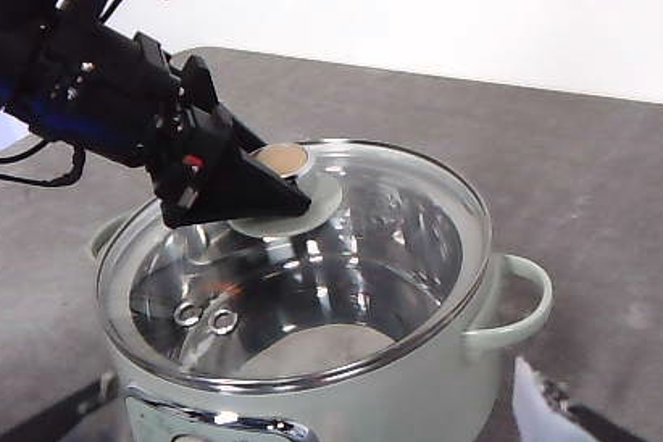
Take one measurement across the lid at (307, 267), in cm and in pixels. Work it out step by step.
Physical span ≈ 22.7 cm
Endpoints: (115, 343), (480, 200)
Span in pixels = √((480 - 115)² + (343 - 200)²) = 392 px
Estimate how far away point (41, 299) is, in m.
0.662
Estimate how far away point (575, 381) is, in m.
0.498
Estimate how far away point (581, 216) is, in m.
0.638
